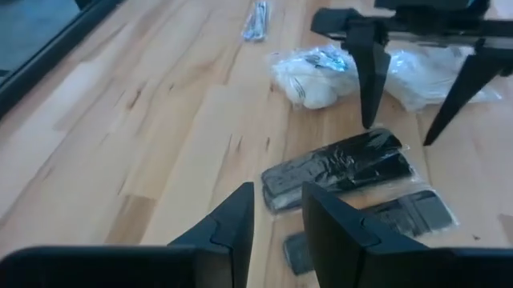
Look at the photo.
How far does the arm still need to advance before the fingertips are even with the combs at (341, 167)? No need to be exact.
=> about 10 cm
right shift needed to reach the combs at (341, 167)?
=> yes
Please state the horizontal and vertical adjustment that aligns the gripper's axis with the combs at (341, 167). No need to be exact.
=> 6 cm right and 4 cm down
